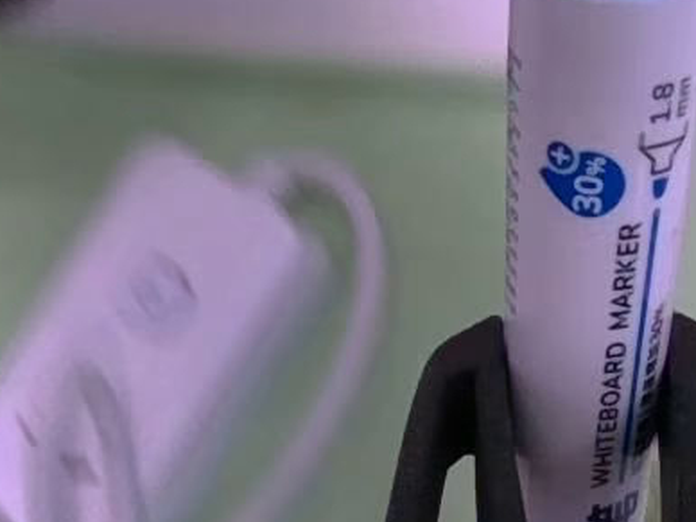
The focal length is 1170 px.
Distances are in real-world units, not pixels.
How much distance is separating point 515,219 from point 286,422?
0.691 feet

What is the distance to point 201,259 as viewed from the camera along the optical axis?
28.3cm

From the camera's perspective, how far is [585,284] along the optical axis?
0.319 feet

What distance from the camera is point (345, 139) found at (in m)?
0.314

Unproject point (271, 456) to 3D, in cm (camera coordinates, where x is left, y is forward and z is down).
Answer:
(1.9, 30.2, 5.1)

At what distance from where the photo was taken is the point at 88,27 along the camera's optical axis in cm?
33.9

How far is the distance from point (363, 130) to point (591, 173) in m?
0.224

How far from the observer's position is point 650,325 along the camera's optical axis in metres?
0.101

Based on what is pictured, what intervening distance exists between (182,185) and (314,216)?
0.131ft

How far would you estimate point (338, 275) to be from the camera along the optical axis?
307 millimetres

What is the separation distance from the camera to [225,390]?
0.282 metres

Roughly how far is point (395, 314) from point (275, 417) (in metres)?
0.041

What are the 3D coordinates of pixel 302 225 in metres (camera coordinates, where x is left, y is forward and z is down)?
(0.011, 0.312, -0.009)

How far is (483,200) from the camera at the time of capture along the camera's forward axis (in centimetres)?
30.2

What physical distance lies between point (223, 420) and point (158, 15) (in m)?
0.116

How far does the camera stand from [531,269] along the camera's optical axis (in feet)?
0.328

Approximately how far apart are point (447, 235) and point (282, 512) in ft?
0.271

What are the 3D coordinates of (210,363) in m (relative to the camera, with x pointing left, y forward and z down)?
(0.032, 0.279, 0.025)
